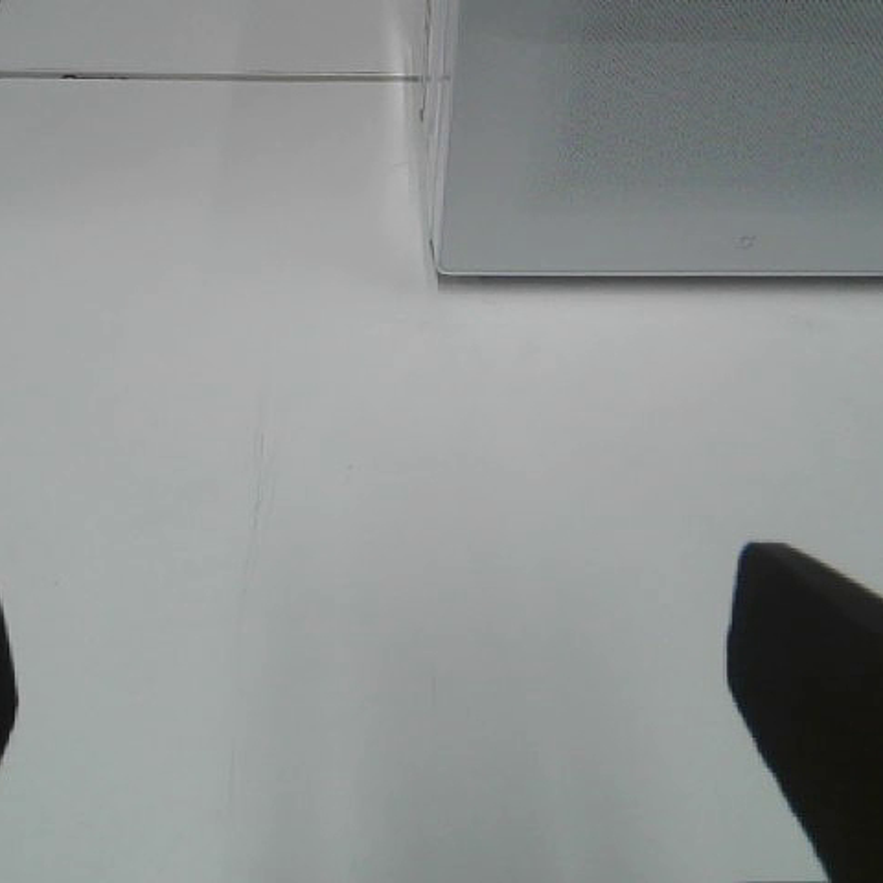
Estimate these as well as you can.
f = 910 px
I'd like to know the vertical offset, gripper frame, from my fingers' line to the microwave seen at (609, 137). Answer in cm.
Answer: Up: 3.4 centimetres.
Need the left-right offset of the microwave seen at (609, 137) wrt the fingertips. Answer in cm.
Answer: Right: 12.2 centimetres.
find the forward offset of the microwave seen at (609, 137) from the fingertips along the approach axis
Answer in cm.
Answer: 36.8 centimetres.
